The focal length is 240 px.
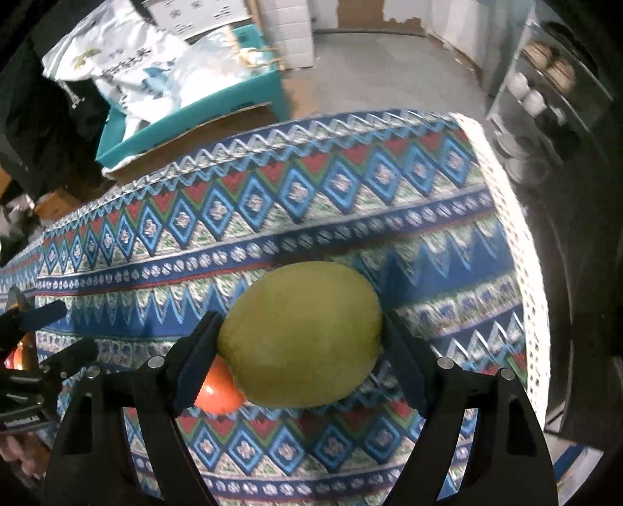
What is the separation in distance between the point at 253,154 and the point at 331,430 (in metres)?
0.230

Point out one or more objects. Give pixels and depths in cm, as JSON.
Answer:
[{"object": "teal crate", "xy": [187, 117], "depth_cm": 29.2}, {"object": "orange-red fruit", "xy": [218, 393], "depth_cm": 12.4}, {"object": "large green mango", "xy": [302, 335], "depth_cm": 8.2}, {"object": "counter", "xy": [312, 195], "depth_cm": 19.0}]

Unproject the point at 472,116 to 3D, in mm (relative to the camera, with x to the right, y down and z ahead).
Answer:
(665, -529, 647)

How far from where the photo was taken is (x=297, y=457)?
13.3cm

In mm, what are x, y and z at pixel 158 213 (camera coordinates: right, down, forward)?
(-134, -36, 195)

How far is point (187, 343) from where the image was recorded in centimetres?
8.1

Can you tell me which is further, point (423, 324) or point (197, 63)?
point (197, 63)

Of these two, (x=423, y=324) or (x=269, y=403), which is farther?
(x=423, y=324)

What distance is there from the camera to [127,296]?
19.1 cm

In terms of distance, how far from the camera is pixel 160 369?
6.4cm

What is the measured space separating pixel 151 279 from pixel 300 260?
141mm

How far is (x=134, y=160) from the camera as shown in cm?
31.9

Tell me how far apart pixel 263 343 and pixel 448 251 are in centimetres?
15.0

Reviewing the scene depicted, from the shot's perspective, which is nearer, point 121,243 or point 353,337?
point 353,337

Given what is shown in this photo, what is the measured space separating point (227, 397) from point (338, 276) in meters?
0.104

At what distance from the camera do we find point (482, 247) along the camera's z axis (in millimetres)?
147

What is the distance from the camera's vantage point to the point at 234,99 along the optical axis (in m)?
0.296

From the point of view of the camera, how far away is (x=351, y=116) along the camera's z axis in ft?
0.619
